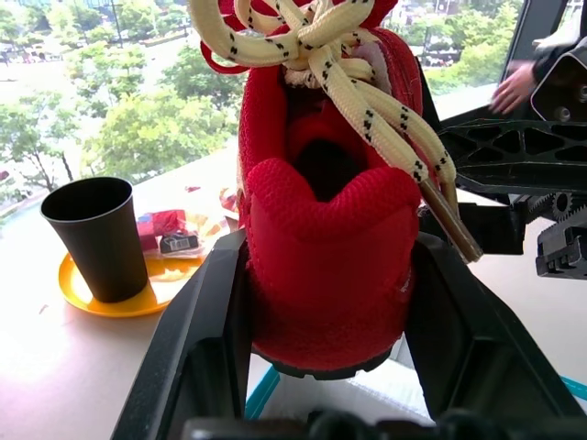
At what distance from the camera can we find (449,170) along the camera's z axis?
8.9cm

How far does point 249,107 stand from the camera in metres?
0.092

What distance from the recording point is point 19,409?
301 mm

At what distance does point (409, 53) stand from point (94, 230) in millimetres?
323

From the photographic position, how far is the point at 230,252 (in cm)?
8.2

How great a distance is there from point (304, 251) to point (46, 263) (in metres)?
0.511

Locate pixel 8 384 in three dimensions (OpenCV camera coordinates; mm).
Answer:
(-257, 147, 321)

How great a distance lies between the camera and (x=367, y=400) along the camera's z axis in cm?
22.4

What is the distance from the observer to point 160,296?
1.336ft

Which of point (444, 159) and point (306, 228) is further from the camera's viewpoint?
point (444, 159)

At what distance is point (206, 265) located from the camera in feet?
0.259

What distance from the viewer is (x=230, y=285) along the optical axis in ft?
0.235

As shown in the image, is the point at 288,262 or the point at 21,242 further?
the point at 21,242

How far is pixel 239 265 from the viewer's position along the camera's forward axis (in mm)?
80

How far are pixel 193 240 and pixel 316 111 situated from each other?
0.401m

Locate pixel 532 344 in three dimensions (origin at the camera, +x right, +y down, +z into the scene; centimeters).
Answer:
(4.3, 2.2, 6.4)

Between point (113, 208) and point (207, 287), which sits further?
point (113, 208)

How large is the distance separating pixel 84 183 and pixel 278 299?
376 millimetres

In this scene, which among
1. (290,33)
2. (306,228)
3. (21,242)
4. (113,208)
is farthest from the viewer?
(21,242)

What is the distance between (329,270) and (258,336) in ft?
0.089

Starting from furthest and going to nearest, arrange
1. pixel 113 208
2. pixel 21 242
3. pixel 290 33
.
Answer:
pixel 21 242 → pixel 113 208 → pixel 290 33

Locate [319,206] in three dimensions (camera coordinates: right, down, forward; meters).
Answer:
(0.005, -0.003, 0.065)

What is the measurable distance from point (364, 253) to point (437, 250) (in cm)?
2.4
